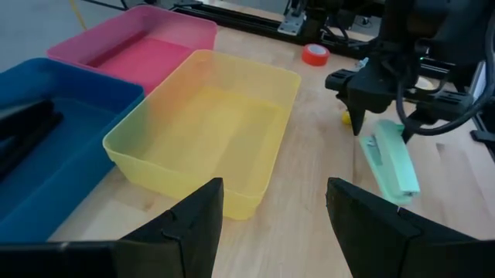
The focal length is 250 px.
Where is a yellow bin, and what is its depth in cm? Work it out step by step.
Location: (199, 133)
Edges: (139, 104), (277, 150)
Span in pixels = √((277 - 139)² + (150 - 104)²) = 145 px
True span ≈ 19.9 cm
Distance from the camera = focal length × true span / span in pixels = 250 × 19.9 / 145 = 34.3 cm
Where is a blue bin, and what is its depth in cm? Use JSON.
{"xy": [45, 188], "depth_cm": 23.2}
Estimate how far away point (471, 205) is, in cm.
33.9
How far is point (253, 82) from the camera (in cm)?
43.6
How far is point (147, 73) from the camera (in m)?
0.472
